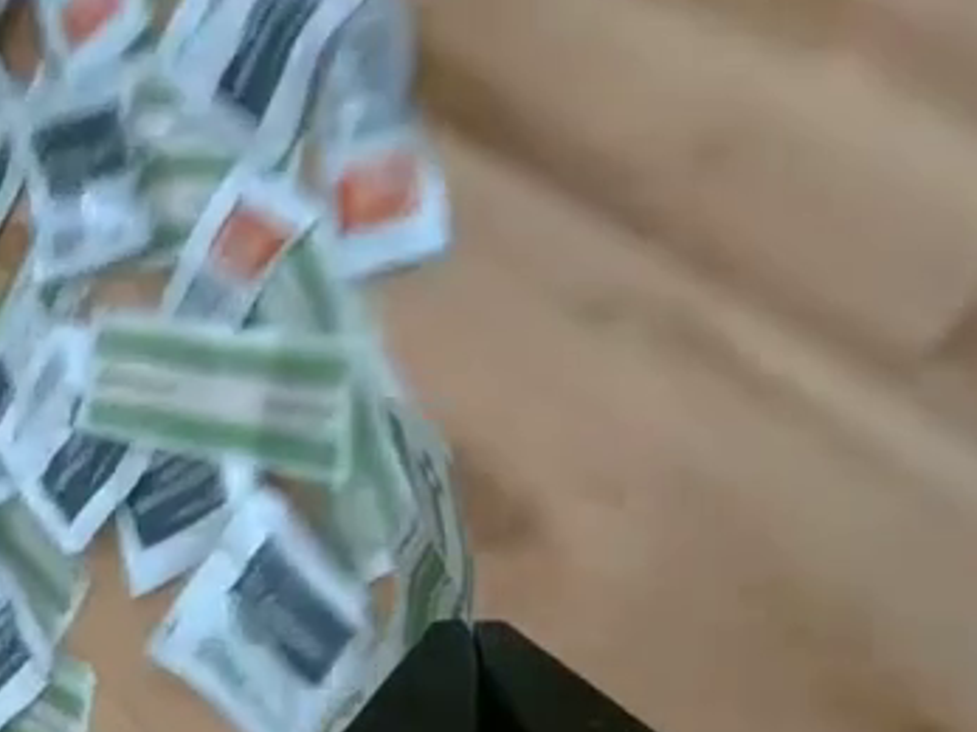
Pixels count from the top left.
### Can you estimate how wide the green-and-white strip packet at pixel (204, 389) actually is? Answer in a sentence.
I'd put it at 1.3 inches.

